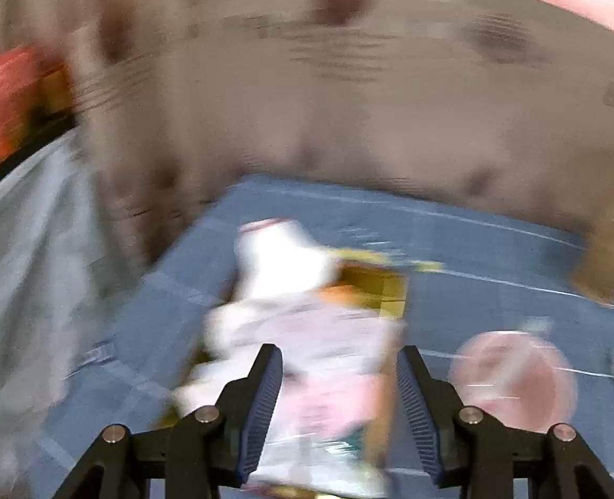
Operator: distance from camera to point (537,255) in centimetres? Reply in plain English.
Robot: About 40.0cm.
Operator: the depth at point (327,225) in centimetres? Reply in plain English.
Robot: Around 47.7cm.
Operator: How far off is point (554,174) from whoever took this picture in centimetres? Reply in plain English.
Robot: Its depth is about 40.1cm.
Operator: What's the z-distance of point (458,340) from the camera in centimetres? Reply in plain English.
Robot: Roughly 31.0cm.
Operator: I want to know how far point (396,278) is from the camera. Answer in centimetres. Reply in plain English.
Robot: Point (396,278) sits about 33.0cm away.
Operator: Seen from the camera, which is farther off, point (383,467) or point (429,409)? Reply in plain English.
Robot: Probably point (383,467).
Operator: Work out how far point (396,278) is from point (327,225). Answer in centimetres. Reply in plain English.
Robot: roughly 17.3cm
